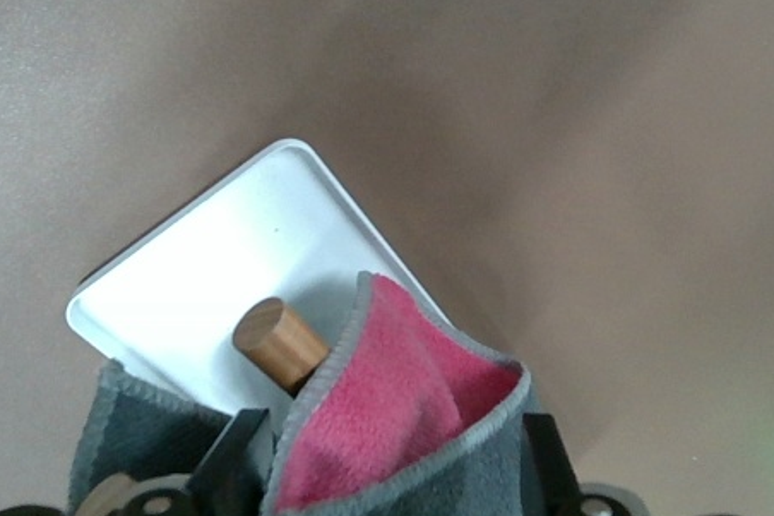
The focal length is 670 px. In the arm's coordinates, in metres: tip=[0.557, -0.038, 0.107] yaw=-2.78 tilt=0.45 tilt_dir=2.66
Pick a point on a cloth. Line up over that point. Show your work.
Cloth: pixel (398, 434)
Going straight down, the gripper lands at: (395, 467)
Error right in the image: about 0.003 m
Error up in the image: about 0.004 m
Image right, in the arm's axes = (cos(yaw), sin(yaw)) = (cos(-2.78), sin(-2.78)) = (-0.935, -0.354)
Image up, in the arm's axes = (-sin(yaw), cos(yaw)) = (0.354, -0.935)
Move = error right * image right + error up * image up = 0.003 * (-0.935, -0.354) + 0.004 * (0.354, -0.935) = (-0.001, -0.005) m
Goal = tip + move = (0.557, -0.038) + (-0.001, -0.005) = (0.556, -0.043) m
Distance to move = sqrt((-0.001)^2 + (-0.005)^2) = 0.005 m
Lined up before the move (within 0.02 m)? 0.005 < 0.02, so yes
